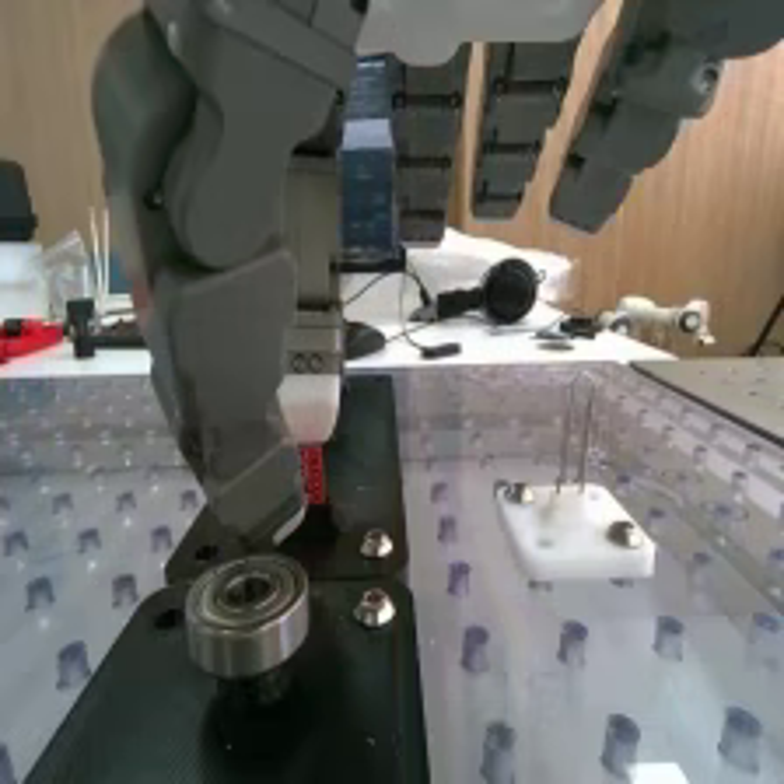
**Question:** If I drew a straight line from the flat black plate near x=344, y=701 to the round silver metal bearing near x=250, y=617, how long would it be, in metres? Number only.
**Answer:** 0.02

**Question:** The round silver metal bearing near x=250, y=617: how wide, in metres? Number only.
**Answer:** 0.02

